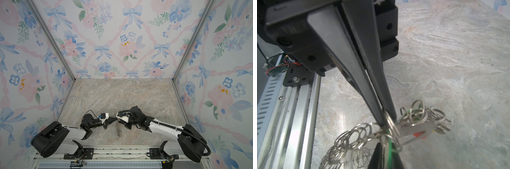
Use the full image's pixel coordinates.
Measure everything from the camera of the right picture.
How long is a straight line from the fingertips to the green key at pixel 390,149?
1.3 cm
